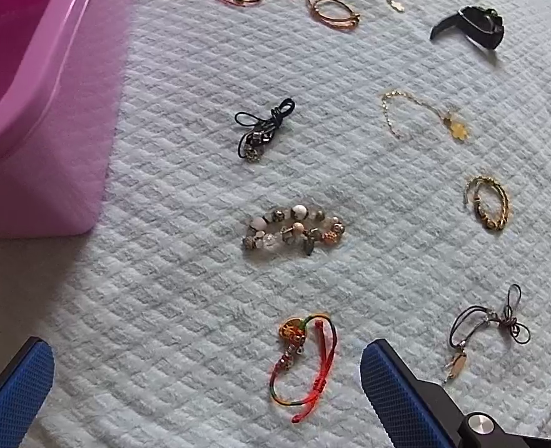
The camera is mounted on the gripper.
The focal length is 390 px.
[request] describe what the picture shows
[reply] Assorted bracelets and a black strapped item are spread out on a pale quilted cloth, with part of a pink plastic container at the left and gripper fingers at the bottom.
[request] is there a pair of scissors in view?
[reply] No, no scissors in view.
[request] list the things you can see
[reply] A pink plastic container, several bracelets, a black watch-like item, a pale quilted cover and the gripper's two blue-padded fingers.
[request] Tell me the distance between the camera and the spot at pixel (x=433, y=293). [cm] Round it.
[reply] Approx. 31cm
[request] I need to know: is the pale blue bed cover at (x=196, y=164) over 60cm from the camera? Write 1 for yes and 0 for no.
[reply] 0
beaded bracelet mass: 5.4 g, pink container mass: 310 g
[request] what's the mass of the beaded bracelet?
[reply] The beaded bracelet's mass is 5.4 g.
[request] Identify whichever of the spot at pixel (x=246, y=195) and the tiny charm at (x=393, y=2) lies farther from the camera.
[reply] The tiny charm at (x=393, y=2)
